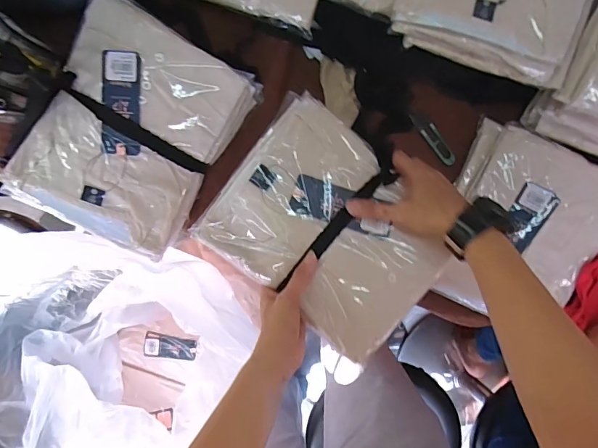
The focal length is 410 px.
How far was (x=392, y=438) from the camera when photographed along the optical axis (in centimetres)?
51.7

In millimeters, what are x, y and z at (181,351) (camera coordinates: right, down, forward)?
(-263, 284, 905)

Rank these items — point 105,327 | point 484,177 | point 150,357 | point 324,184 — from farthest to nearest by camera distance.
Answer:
point 150,357 → point 105,327 → point 484,177 → point 324,184

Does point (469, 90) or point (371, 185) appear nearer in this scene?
point (371, 185)

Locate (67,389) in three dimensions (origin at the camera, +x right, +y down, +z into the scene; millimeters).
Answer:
(-356, 255, 624)

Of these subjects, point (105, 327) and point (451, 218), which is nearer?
point (451, 218)

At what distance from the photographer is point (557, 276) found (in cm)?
59.6

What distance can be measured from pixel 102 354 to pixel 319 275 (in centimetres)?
53.3

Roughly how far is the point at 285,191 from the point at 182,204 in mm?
159

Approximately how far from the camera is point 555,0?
1.599 feet

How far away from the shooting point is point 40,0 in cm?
51.7

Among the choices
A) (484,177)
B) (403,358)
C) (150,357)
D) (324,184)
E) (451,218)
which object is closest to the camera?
(451,218)

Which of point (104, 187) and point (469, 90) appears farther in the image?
point (469, 90)

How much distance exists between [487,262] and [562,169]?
0.283m

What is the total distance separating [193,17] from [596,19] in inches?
20.65

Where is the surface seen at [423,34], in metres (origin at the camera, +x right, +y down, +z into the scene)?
(0.160, -0.244, 0.521)

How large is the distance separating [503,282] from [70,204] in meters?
0.492

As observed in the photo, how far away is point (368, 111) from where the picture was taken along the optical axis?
1.965ft

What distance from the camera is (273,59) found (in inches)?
22.75

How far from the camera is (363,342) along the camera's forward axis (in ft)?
1.560

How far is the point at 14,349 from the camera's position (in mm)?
761

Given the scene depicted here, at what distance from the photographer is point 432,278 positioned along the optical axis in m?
0.468

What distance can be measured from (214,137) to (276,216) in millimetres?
148
